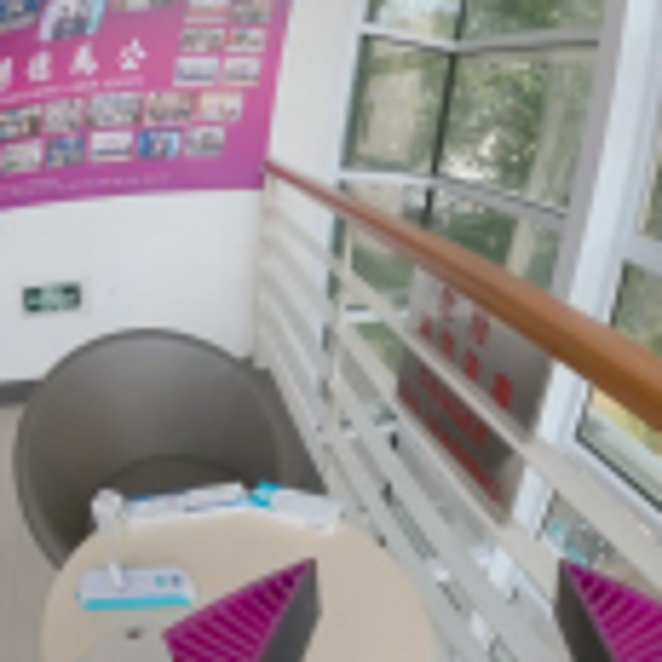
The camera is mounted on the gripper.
Q: Tell me the distance from the viewpoint to the grey curved wall at column 146, row 417. [metres]
A: approximately 1.41 m
Q: Depth to the surface at column 181, row 227, please. [metres]
A: approximately 2.43 m
Q: Distance from camera to the surface at column 451, row 43: does it exceed 4 m? Return a boolean.
A: false
Q: So how far is the grey curved wall at column 146, row 417 from the surface at column 175, row 146 in metres?
A: approximately 1.43 m
Q: Of the surface at column 354, row 457 and the surface at column 54, row 296, which one is farther from the camera?
A: the surface at column 54, row 296
Q: How far back from the lens is the surface at column 175, row 146 in metres?
A: approximately 2.25 m
Q: What's the range from the camera to the surface at column 129, row 469 in metres?
A: approximately 1.39 m
